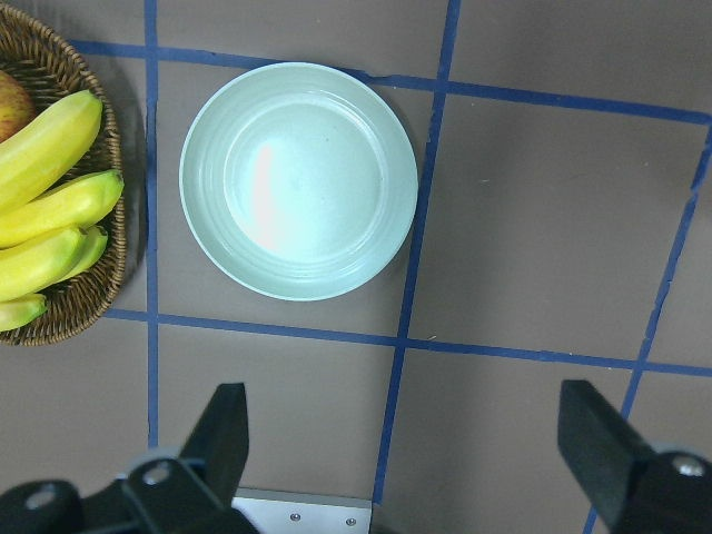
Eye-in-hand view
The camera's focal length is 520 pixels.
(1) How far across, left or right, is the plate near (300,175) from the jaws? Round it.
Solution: Probably 0.07 m to the left.
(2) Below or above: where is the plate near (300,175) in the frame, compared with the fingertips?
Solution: The plate near (300,175) appears above the fingertips in the frame.
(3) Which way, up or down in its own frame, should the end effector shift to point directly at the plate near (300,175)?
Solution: You'd move up.
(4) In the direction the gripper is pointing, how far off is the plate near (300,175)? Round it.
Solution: It's 0.30 m.
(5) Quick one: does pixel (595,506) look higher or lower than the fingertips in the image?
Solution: In the image, pixel (595,506) appears lower than the fingertips.
